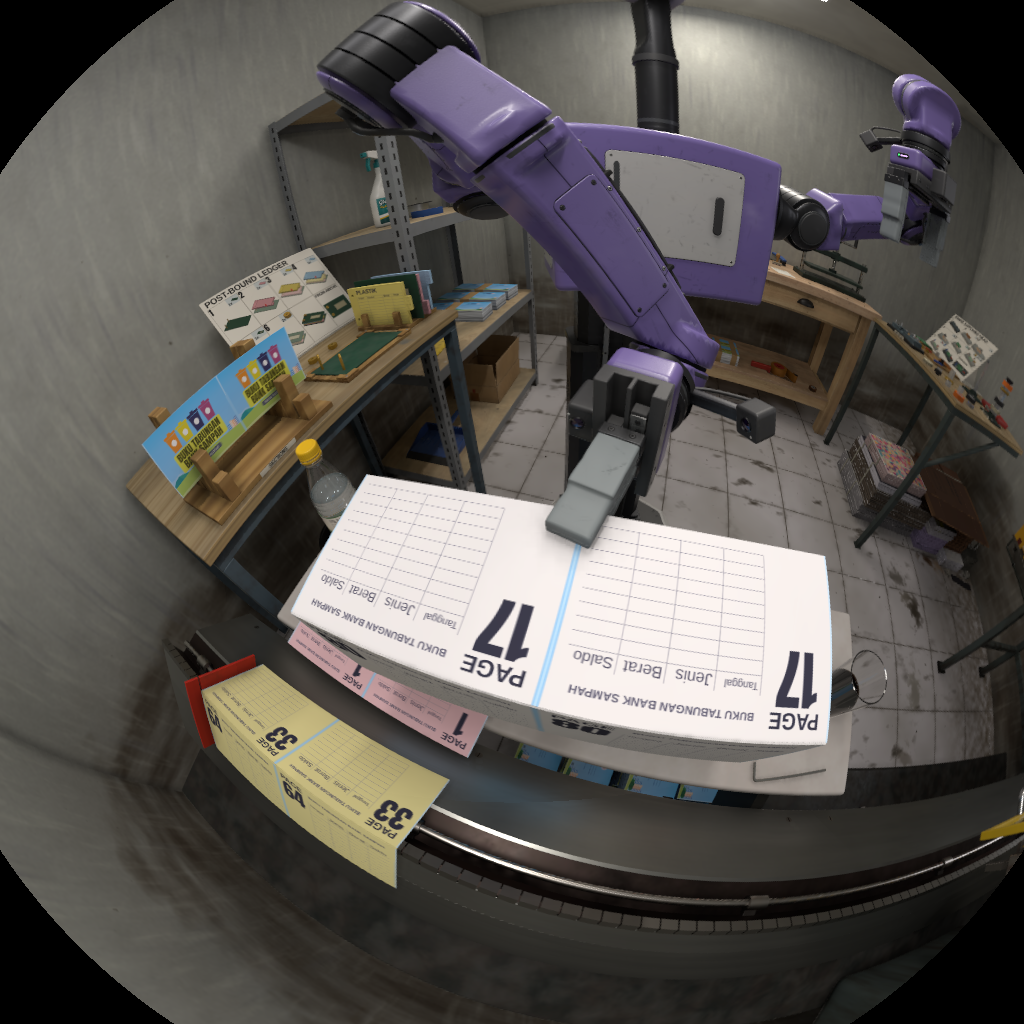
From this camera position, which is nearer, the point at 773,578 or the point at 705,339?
the point at 773,578

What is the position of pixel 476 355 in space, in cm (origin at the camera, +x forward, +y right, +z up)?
(205.1, -21.0, 92.6)

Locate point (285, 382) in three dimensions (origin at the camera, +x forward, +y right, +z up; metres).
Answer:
(0.524, -0.388, 0.222)

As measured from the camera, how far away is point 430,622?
0.618ft

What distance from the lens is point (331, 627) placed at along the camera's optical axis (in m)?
0.19

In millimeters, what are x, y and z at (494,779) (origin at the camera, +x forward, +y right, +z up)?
(349, -20, -308)

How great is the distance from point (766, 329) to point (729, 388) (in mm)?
551

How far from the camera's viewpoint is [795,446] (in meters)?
1.66

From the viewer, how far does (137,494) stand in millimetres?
538

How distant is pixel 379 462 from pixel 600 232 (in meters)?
1.57

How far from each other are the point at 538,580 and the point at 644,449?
115 mm

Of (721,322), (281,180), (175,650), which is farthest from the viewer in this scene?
(721,322)

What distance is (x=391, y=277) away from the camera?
76.5 cm

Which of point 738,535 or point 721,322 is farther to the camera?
point 721,322

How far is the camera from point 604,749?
0.36 m

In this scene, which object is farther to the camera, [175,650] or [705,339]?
[175,650]

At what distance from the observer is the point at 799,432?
1738mm

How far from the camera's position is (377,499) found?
24.3cm

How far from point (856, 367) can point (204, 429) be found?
332.7 cm

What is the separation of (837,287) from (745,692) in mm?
2314

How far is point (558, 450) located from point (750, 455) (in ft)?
3.35

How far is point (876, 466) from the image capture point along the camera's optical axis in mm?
1153

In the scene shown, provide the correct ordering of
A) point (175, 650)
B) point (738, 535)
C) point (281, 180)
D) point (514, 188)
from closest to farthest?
point (514, 188), point (175, 650), point (281, 180), point (738, 535)
